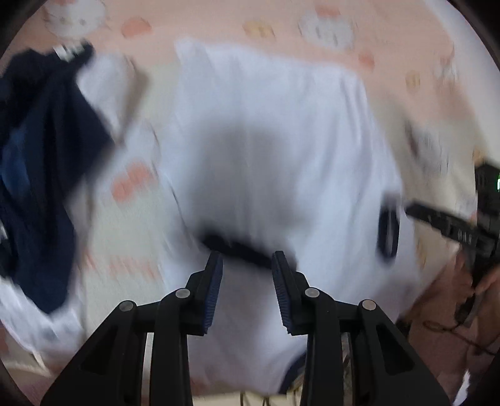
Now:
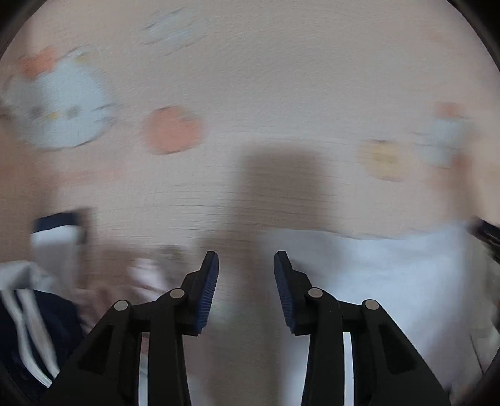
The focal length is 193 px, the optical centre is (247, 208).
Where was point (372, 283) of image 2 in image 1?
[242, 58]
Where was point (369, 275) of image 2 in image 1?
[240, 56]
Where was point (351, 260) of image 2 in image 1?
[230, 50]
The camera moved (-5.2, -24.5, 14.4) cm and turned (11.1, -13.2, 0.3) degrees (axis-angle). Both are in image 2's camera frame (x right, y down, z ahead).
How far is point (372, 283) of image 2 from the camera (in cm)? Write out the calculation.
In image 1: (242, 58)
Lens distortion: too large to triangulate
Depth ≈ 12.4 cm
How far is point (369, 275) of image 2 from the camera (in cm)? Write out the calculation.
In image 1: (240, 56)
Lens distortion: too large to triangulate
Depth ≈ 12.7 cm
